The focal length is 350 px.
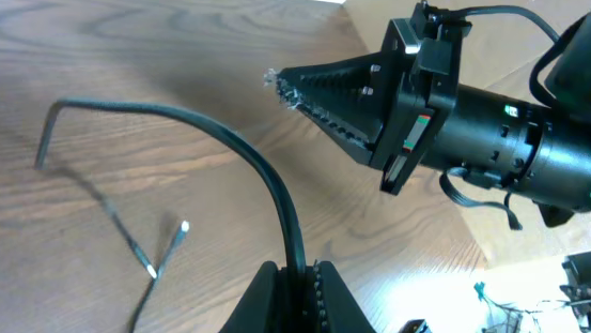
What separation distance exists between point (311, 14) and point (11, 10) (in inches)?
23.80

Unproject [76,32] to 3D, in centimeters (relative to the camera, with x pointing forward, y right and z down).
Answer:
(46.9, -30.0, -18.3)

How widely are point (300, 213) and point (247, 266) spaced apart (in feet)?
0.44

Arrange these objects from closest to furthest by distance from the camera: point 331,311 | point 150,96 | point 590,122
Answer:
1. point 331,311
2. point 590,122
3. point 150,96

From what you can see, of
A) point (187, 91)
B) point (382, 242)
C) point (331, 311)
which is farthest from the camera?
point (382, 242)

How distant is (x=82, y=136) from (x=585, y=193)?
1.589 feet

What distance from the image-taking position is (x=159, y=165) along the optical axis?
467 millimetres

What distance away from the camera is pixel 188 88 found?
544 millimetres

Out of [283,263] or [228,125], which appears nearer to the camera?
[283,263]

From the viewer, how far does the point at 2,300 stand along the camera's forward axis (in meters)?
0.33

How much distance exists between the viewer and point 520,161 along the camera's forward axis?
7.63 inches

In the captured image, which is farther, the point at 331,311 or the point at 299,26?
the point at 299,26

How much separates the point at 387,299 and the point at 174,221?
0.40 m

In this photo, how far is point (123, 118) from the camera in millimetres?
463

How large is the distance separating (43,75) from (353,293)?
1.778 feet

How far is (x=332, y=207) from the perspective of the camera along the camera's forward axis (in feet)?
2.07

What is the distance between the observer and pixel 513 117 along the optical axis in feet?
0.63

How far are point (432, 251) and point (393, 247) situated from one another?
0.13 meters

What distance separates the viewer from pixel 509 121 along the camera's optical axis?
19.2cm

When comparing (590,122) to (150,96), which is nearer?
(590,122)

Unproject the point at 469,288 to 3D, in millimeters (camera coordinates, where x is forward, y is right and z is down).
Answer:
(783, 394, 275)

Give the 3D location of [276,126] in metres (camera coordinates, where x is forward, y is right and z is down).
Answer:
(0.624, -0.034, -0.071)

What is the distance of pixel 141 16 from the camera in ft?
1.78
